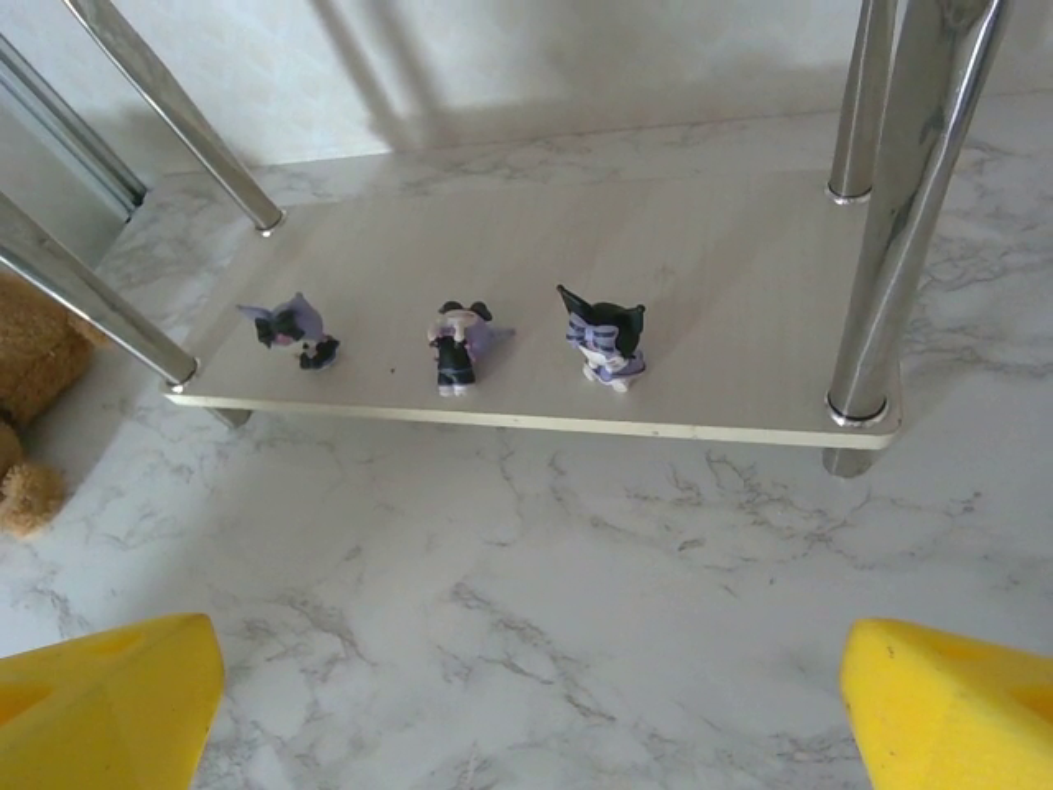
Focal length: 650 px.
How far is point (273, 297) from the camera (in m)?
0.510
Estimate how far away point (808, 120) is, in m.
0.540
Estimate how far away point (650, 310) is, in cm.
39.9
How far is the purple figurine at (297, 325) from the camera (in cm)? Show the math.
Real size ≈ 4.0 cm
Endpoints: (267, 347), (317, 312)
Apparent size = √((317 − 267)² + (347 − 312)²) = 61 px
Depth = focal length × real size ÷ apparent size = 650 × 4.0 ÷ 61 = 42.6 cm
